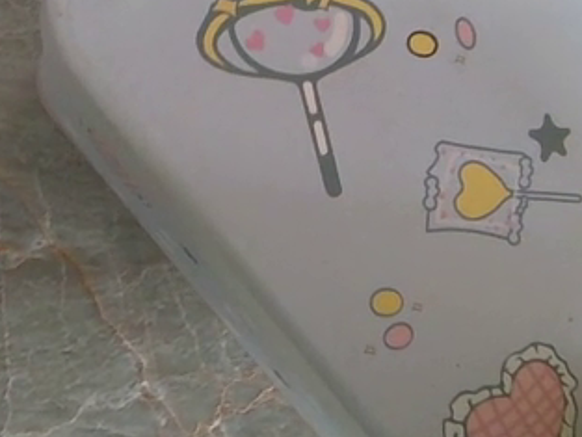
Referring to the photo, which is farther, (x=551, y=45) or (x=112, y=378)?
(x=112, y=378)

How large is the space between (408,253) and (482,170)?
14 mm

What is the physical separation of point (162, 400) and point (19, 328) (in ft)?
0.108

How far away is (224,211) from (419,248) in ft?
0.080

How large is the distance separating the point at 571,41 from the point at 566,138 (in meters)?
0.013

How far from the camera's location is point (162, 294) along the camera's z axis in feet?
0.502

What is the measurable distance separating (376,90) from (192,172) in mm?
25

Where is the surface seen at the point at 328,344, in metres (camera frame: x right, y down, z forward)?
(0.004, 0.015, 0.088)

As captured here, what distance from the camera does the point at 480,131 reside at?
93 mm

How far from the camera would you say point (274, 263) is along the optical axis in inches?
3.37

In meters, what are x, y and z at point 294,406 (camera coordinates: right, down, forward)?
(0.000, 0.040, 0.164)

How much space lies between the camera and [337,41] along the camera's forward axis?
0.087 metres

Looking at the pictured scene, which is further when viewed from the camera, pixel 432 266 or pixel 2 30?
pixel 2 30

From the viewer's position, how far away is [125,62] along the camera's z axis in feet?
0.264

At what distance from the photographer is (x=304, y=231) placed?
8.6cm

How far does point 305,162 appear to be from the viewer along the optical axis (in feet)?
0.281

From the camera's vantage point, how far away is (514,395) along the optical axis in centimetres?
9.6

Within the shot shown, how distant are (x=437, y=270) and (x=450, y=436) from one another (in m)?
0.020

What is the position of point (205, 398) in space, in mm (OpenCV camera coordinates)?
(-18, 37, 158)

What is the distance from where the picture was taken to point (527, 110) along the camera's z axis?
9.5 cm

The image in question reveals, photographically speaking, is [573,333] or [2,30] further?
[2,30]
